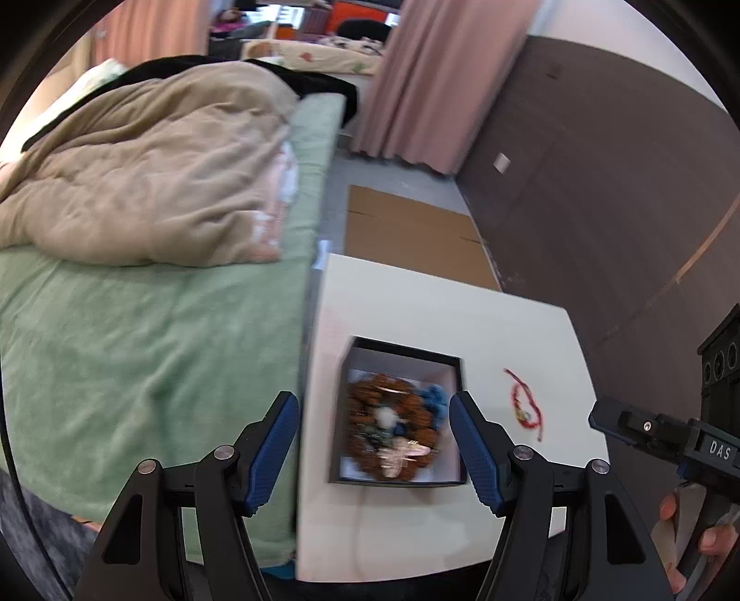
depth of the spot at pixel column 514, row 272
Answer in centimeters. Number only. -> 107.0
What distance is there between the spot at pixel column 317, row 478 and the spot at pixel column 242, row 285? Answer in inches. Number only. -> 8.6
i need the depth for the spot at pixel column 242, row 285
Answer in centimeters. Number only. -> 29.8
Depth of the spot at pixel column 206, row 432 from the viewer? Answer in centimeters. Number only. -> 20.6
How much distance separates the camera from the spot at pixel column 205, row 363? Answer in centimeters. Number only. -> 23.8
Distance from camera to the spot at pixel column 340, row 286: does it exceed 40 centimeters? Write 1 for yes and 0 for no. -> 0
